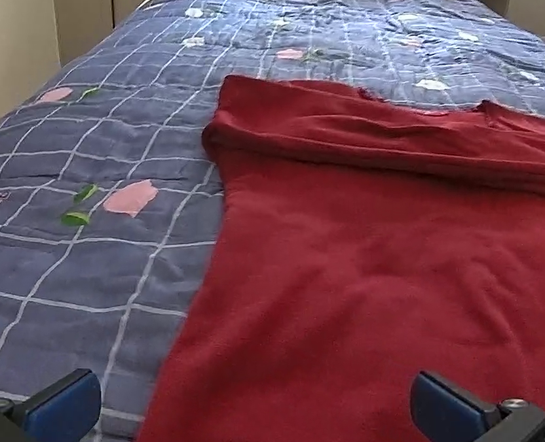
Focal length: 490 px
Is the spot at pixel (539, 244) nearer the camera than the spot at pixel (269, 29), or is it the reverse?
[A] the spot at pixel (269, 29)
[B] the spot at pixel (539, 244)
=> [B] the spot at pixel (539, 244)
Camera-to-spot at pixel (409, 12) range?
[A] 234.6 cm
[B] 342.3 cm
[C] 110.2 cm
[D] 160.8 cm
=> [C] 110.2 cm
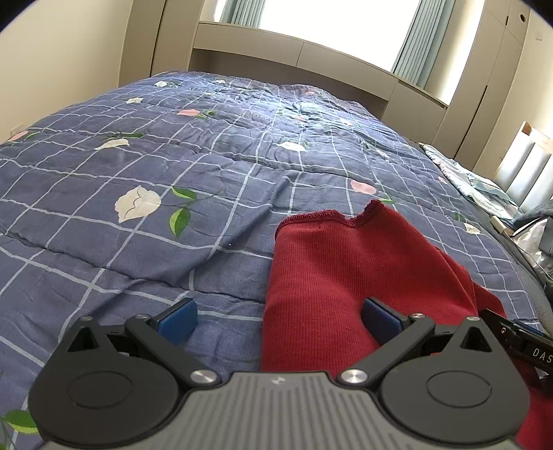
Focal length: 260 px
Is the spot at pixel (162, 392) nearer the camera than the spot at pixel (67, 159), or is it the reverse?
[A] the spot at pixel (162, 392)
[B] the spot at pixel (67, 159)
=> [A] the spot at pixel (162, 392)
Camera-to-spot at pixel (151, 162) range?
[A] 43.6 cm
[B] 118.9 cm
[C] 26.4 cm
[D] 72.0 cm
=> [C] 26.4 cm
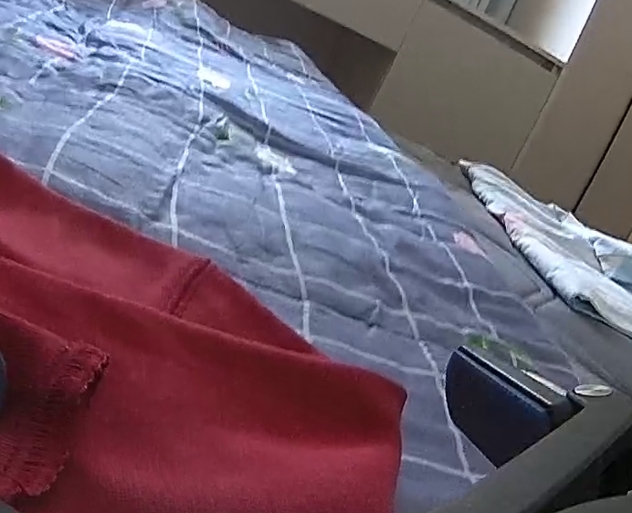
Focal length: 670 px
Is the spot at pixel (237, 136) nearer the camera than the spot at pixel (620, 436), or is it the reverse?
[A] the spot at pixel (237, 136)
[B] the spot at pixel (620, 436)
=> [B] the spot at pixel (620, 436)
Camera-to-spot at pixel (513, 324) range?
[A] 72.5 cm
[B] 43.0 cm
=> [B] 43.0 cm
